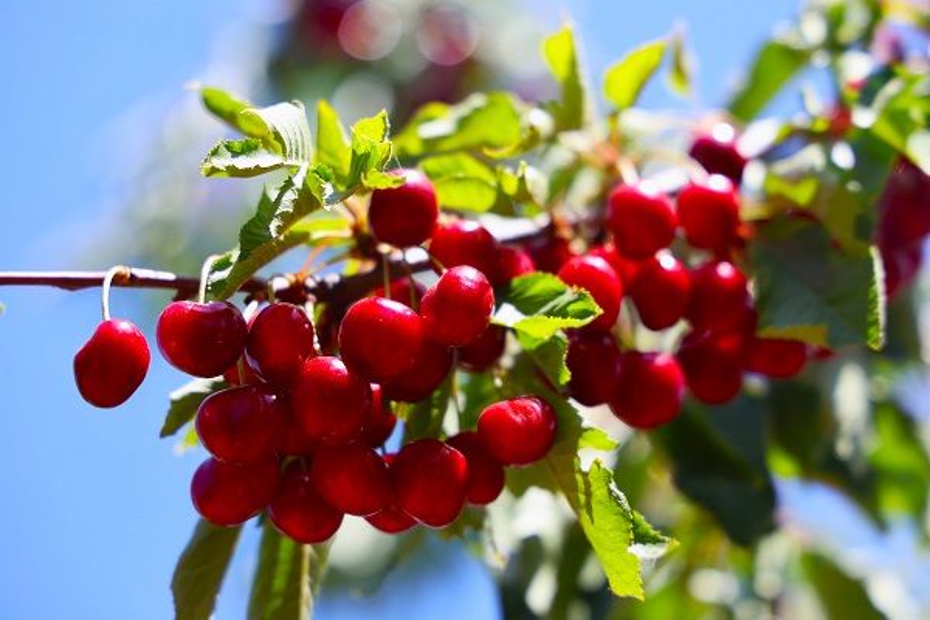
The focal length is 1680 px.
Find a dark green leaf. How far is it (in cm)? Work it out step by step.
Position in the image: (814, 289)
Opposite edges: (757, 241), (881, 341)
Apparent size = sqrt((881 - 757)**2 + (341 - 241)**2) = 159 px
Physical size ~ 4.7 cm
Distance = focal length * physical size / apparent size = 1680 * 4.7 / 159 = 49.7 cm
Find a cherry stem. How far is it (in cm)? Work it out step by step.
Position in the image: (107, 287)
Opposite edges: (104, 320), (120, 265)
Apparent size = sqrt((120 - 104)**2 + (320 - 265)**2) = 57 px
Physical size ~ 1.4 cm
Distance = focal length * physical size / apparent size = 1680 * 1.4 / 57 = 41.3 cm
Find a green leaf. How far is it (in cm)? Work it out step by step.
Position in the image: (724, 464)
Opposite edges: (693, 403), (758, 538)
Apparent size = sqrt((758 - 693)**2 + (538 - 403)**2) = 150 px
Physical size ~ 5.3 cm
Distance = focal length * physical size / apparent size = 1680 * 5.3 / 150 = 59.4 cm
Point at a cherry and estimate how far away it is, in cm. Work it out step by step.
Position in the image: (330, 400)
Opposite edges: (309, 360), (351, 440)
Apparent size = sqrt((351 - 309)**2 + (440 - 360)**2) = 90 px
Physical size ~ 2.1 cm
Distance = focal length * physical size / apparent size = 1680 * 2.1 / 90 = 39.2 cm
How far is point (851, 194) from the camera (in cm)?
50.9
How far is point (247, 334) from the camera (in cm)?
40.6
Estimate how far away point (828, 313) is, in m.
0.481
